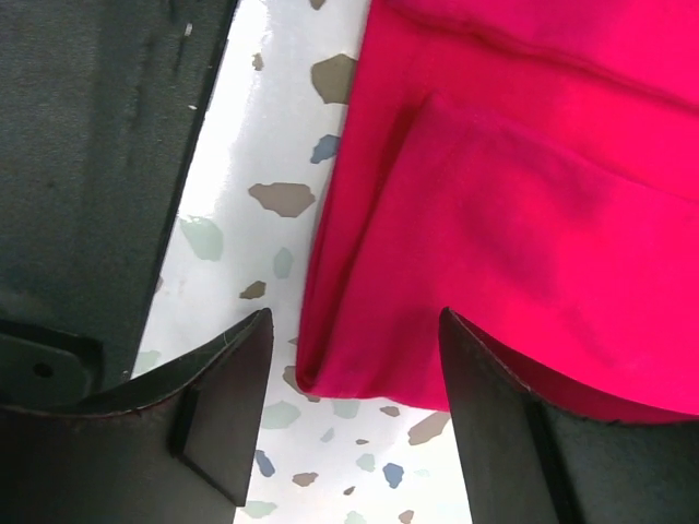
**Question:** How far in front of the end effector tip, along its axis, is the soft matte cloth at (635,133)?
(A) 15 cm
(B) 8 cm
(C) 4 cm
**Answer:** (C)

**Question:** How far left or right of the fingertips is the soft matte cloth at (635,133)?
(A) 9 cm to the right
(B) 9 cm to the left
**Answer:** (A)

